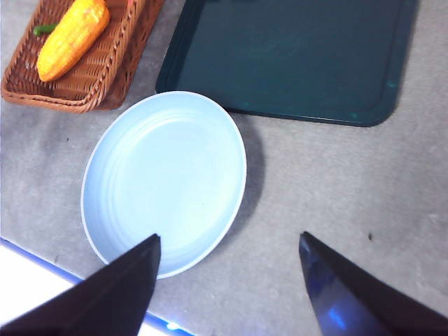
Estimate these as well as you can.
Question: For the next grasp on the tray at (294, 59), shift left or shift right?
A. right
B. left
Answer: A

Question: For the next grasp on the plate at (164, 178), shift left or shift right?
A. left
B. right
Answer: A

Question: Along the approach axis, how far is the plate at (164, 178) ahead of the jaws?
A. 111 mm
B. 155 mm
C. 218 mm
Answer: C

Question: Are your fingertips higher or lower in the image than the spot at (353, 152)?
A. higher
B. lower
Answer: B

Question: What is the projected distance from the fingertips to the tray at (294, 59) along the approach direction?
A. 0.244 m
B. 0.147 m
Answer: A

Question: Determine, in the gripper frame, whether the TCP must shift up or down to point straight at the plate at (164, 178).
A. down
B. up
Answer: A

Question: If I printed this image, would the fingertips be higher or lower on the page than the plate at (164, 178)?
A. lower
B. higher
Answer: A

